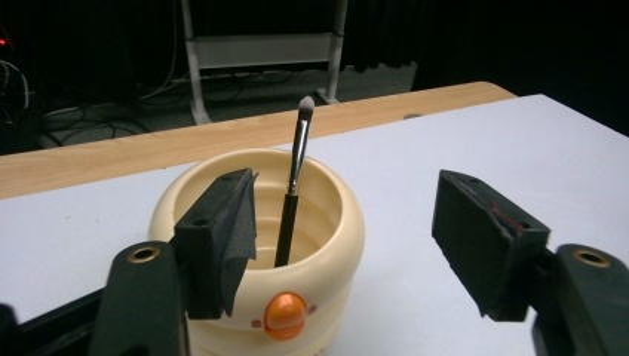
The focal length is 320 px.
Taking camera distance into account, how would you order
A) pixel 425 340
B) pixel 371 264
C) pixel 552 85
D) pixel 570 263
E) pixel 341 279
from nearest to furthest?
1. pixel 570 263
2. pixel 341 279
3. pixel 425 340
4. pixel 371 264
5. pixel 552 85

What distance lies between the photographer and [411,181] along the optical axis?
0.33 m

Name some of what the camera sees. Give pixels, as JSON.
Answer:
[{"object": "cream ringed holder", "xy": [255, 245]}]

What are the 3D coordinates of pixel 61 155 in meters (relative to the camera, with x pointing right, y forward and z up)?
(-0.268, 0.338, 0.025)

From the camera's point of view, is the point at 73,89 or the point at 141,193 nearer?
the point at 141,193

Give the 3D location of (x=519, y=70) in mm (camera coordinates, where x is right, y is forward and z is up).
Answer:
(753, 1175, 397)

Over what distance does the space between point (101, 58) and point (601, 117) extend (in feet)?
5.83

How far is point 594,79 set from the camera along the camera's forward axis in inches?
37.50

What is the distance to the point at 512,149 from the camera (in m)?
0.40

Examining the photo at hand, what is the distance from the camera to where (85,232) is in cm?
24.7

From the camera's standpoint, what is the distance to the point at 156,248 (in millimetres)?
68

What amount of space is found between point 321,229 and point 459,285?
0.13 metres

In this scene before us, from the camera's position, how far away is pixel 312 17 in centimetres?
163.2

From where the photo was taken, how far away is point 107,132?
58.81 inches

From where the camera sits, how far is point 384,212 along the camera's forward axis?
0.964 feet

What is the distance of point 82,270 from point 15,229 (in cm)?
7.3

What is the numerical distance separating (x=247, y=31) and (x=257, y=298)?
1.63 m

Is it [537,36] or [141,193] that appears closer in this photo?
[141,193]
